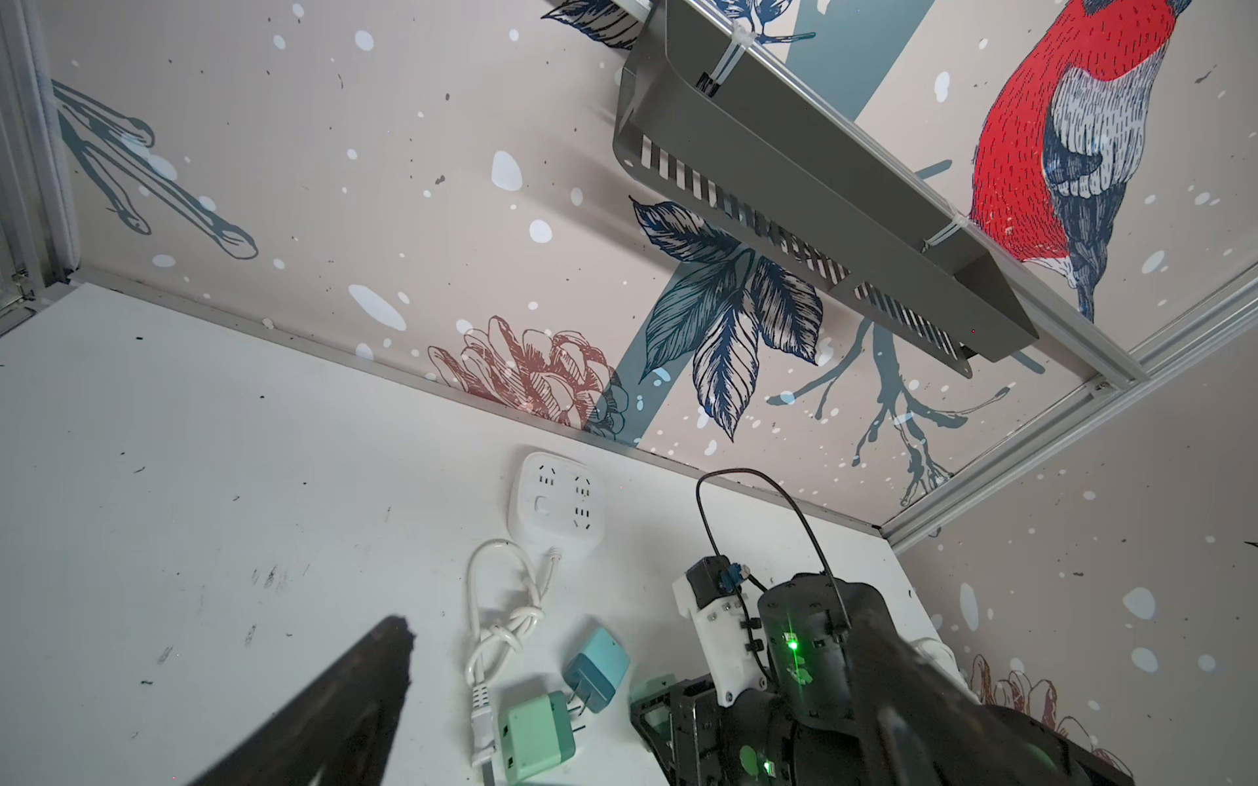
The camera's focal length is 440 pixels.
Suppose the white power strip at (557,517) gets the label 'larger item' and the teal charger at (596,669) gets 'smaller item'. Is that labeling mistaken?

no

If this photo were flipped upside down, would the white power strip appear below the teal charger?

yes

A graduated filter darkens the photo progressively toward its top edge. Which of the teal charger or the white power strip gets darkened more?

the white power strip

